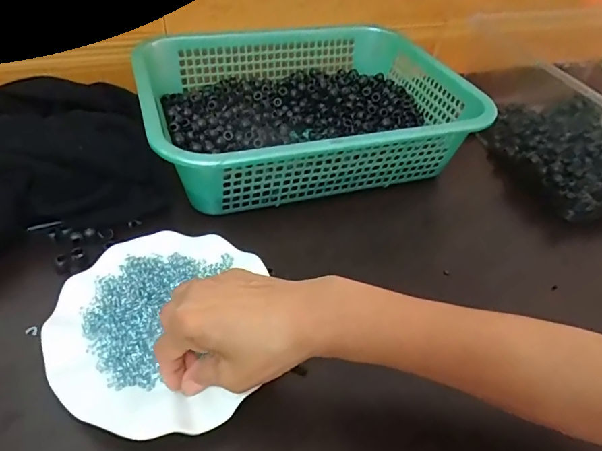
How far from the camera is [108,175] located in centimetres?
42.2

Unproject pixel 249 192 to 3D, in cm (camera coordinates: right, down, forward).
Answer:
(-5.5, -3.4, 44.8)

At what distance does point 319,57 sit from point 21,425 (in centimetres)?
57.4

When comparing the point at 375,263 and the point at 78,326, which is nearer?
the point at 78,326

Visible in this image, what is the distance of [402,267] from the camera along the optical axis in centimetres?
54.9

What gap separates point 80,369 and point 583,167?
0.574 m

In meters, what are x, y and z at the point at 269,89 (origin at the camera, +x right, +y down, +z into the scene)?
(-0.044, -0.189, 0.597)

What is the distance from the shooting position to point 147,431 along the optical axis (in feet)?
0.944

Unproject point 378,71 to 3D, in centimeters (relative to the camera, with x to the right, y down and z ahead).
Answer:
(11.7, -23.5, 65.8)

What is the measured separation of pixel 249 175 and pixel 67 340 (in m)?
0.216

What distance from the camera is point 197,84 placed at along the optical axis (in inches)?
23.75

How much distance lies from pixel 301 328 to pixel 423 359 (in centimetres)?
7.8

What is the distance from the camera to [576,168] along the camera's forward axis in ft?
1.734

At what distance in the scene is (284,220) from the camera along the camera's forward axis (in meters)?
0.498

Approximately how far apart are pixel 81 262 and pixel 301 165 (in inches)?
9.23

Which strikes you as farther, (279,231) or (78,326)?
(279,231)

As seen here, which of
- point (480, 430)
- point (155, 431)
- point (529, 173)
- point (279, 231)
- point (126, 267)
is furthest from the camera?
point (529, 173)

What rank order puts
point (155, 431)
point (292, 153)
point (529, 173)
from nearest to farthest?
point (155, 431) < point (292, 153) < point (529, 173)

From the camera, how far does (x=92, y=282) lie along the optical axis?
36.8 centimetres

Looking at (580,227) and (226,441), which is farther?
(580,227)

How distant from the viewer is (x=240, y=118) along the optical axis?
55.0cm

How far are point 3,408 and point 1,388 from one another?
0.055 feet

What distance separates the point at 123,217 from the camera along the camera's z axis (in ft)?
1.429
